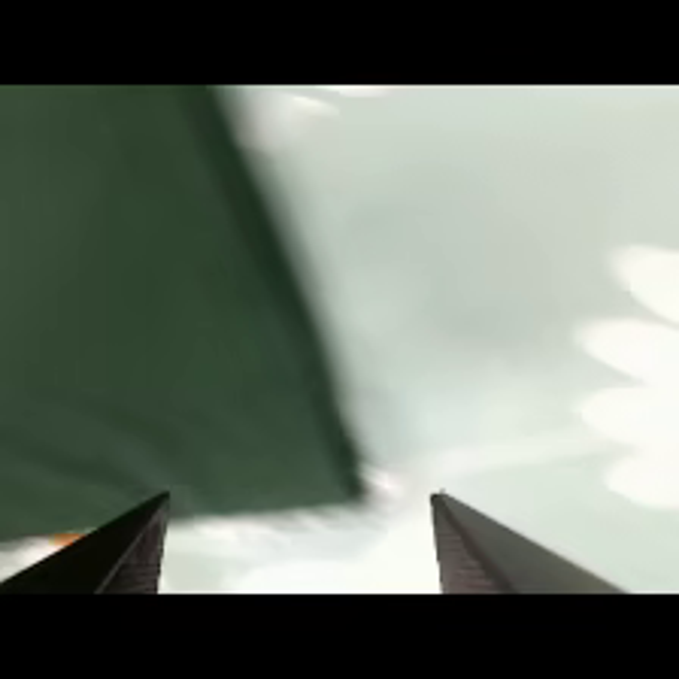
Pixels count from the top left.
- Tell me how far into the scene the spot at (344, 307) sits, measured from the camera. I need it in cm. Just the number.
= 22
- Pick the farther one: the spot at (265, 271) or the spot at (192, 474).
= spot at (192, 474)
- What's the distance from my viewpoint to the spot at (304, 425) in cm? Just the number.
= 25
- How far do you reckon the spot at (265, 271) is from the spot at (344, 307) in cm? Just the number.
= 3
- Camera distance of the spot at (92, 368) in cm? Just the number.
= 30
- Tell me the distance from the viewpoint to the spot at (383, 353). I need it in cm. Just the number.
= 22
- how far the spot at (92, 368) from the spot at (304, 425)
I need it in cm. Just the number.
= 11
